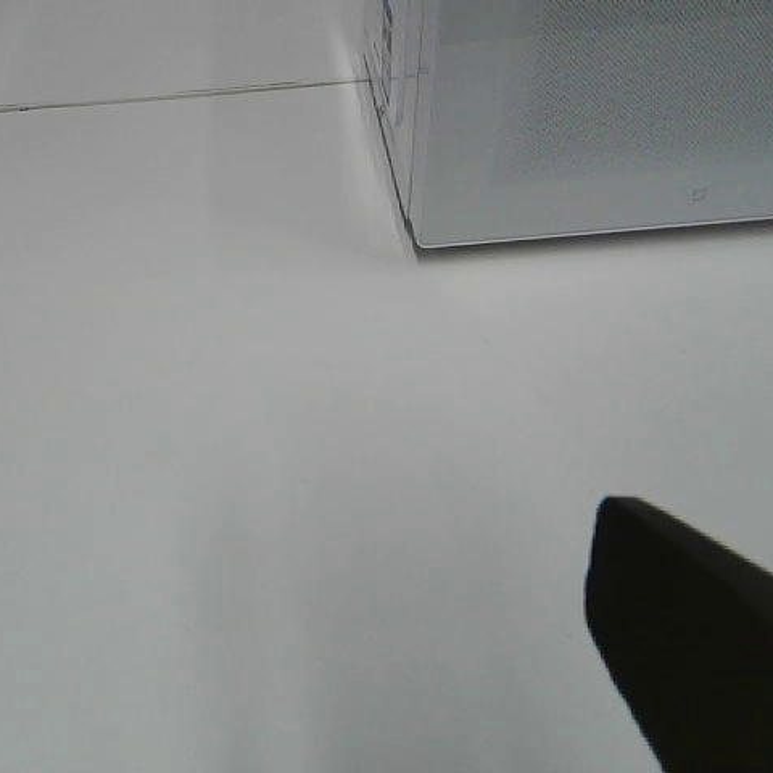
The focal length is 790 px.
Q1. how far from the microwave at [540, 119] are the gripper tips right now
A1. 0.381 meters

